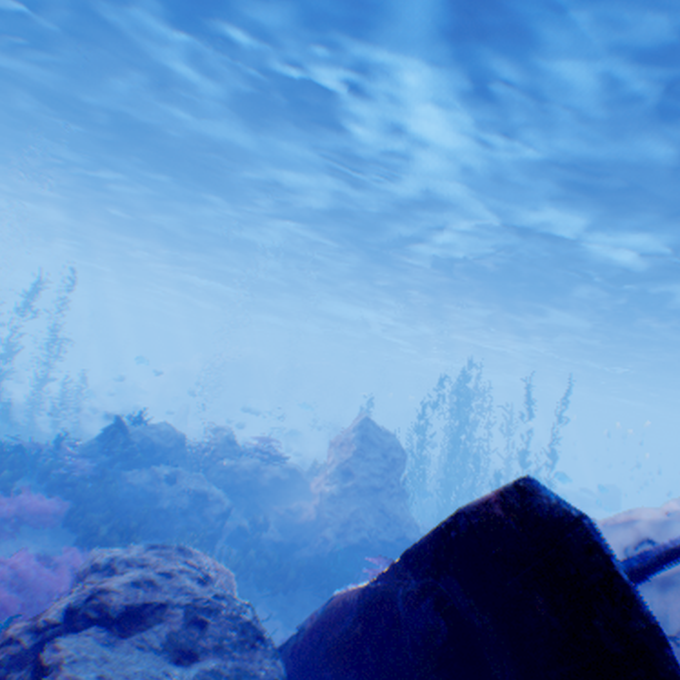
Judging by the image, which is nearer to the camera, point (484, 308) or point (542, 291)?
point (542, 291)

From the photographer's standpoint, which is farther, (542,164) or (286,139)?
(286,139)

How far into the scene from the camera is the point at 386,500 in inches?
600

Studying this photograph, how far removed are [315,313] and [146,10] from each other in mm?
34412

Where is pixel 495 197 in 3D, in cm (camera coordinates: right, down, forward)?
(525, -468, 1909)

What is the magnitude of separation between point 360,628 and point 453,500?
2260 cm

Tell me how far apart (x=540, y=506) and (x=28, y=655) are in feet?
14.9

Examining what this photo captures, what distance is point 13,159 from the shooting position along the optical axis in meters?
28.5

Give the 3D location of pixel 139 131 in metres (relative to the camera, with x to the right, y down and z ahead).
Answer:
(-6.70, -7.09, 21.79)

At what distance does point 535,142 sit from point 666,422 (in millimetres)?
61993

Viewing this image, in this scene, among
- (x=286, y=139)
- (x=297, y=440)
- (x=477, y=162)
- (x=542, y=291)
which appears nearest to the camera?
(x=477, y=162)

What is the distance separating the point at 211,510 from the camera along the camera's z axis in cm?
1405

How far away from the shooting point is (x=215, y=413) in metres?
45.7

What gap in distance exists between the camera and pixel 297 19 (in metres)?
13.4

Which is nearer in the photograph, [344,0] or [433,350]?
[344,0]

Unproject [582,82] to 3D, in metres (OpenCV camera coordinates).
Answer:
(5.38, -5.61, 12.54)

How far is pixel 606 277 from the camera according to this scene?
23465 millimetres

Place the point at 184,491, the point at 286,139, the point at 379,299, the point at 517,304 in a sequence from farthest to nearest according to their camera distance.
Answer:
the point at 379,299 > the point at 517,304 > the point at 286,139 > the point at 184,491

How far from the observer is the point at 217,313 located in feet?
204

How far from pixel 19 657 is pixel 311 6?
496 inches

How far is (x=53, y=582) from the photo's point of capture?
981 cm

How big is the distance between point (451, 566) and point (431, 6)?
12.0 meters

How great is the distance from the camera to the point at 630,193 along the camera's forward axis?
1643 cm
